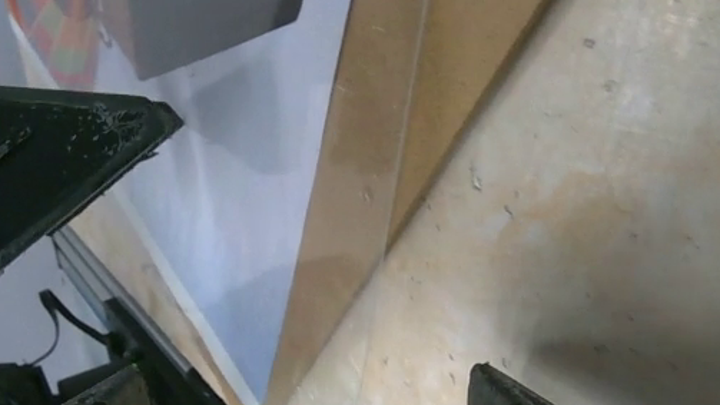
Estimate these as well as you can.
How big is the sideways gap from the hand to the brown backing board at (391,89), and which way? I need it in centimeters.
Right by 2.0 centimeters
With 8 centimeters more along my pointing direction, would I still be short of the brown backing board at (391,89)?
No
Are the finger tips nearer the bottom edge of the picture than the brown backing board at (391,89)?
Yes
